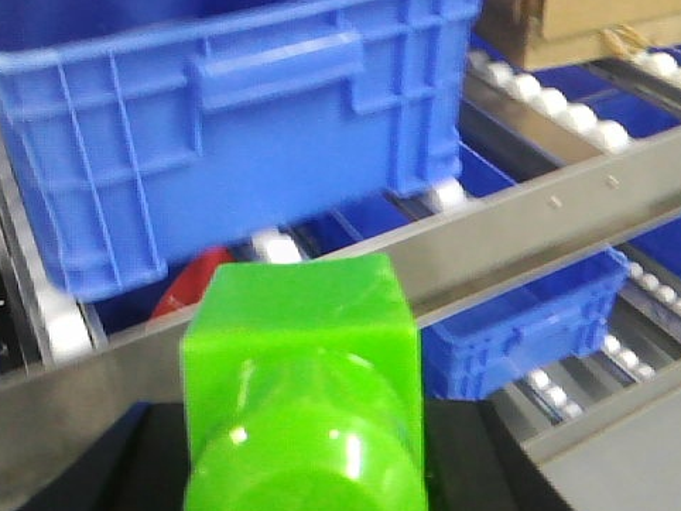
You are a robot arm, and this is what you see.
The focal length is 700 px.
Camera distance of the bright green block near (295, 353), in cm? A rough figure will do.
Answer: 10 centimetres.
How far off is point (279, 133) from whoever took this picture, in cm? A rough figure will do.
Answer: 47 centimetres.
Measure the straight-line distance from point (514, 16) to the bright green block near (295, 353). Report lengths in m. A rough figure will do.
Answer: 0.68 metres.
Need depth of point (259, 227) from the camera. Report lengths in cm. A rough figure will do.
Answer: 53 centimetres.
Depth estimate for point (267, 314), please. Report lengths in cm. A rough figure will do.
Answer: 10 centimetres.
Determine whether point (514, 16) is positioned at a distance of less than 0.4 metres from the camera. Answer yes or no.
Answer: No.
